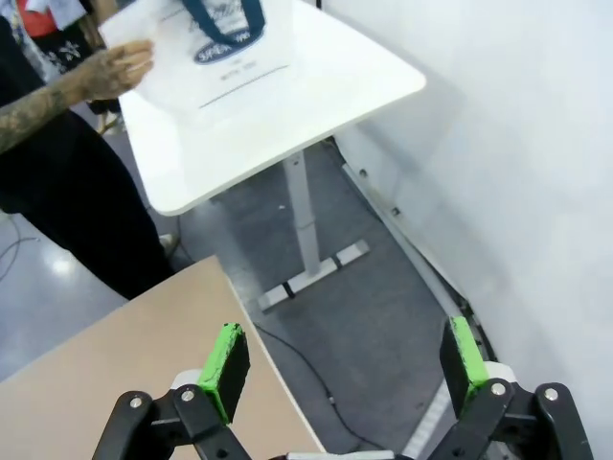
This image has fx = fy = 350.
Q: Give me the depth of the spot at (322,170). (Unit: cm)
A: 154.2
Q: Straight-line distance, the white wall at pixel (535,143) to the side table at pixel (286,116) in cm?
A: 46.3
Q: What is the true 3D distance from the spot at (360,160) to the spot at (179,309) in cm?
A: 107.9
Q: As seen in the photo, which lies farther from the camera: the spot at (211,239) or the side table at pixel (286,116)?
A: spot at (211,239)
